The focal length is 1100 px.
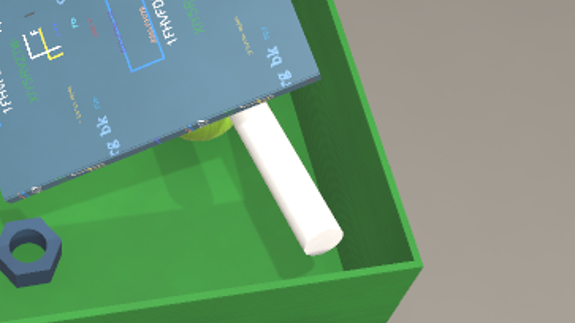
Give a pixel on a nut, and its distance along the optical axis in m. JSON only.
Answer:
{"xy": [21, 236], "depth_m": 0.703}

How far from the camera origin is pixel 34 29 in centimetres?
65.2

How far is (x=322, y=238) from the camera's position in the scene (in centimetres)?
63.7

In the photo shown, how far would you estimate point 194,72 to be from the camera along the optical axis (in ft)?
2.094

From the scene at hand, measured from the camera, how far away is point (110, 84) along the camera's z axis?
641 millimetres

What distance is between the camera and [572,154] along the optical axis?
832mm

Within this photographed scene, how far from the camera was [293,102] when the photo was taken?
2.648ft

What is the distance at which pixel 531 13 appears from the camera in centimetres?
89.6

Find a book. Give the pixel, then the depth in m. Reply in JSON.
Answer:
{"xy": [127, 40], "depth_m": 0.646}
